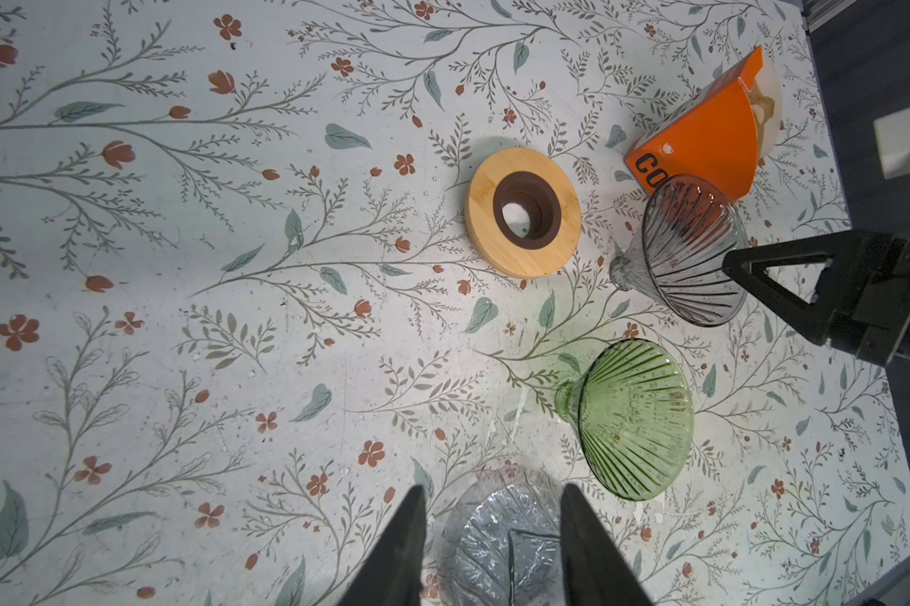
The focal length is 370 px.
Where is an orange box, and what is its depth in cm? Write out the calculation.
Position in the image: (714, 138)
Opposite edges: (689, 100), (751, 182)
Size in pixels = √((751 - 689)² + (182 - 100)²) = 103 px
True size ≈ 8.2 cm
Depth = focal length × true size / size in pixels = 370 × 8.2 / 103 = 29.5 cm
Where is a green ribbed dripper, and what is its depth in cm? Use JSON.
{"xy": [627, 404], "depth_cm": 28.8}
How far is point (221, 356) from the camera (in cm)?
22.7
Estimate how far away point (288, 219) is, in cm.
25.1
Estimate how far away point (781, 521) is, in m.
0.382
